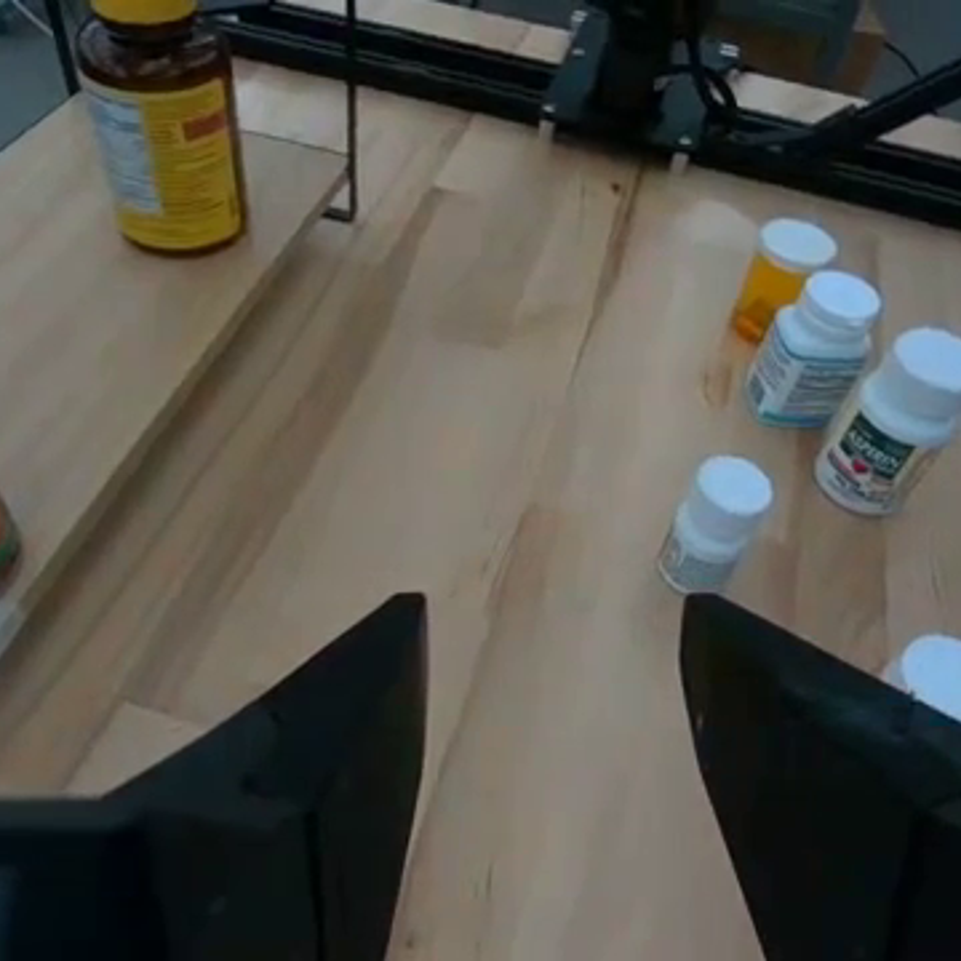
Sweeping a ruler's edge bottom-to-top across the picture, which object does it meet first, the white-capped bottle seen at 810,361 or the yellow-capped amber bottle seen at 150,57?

The white-capped bottle.

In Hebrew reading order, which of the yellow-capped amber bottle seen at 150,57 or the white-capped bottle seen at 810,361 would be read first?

The white-capped bottle.

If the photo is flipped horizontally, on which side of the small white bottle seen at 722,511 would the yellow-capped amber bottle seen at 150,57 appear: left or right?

Right.

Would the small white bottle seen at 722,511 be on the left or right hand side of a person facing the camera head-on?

Left.

